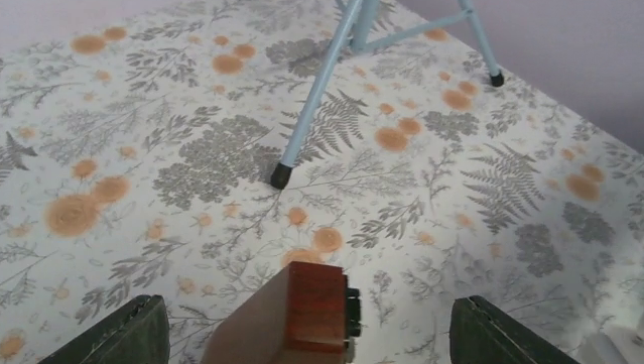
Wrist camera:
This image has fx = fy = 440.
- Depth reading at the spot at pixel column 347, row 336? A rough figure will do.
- The distance between the lens and the spot at pixel column 347, row 336 is 0.18 meters.
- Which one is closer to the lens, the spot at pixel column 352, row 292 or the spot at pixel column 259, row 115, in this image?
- Between the spot at pixel column 352, row 292 and the spot at pixel column 259, row 115, the one more in the foreground is the spot at pixel column 352, row 292.
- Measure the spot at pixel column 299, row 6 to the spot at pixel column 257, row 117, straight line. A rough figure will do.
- The spot at pixel column 257, row 117 lies at a distance from the spot at pixel column 299, row 6 of about 0.28 meters.
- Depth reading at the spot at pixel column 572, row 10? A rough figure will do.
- The spot at pixel column 572, row 10 lies at roughly 0.65 meters from the camera.
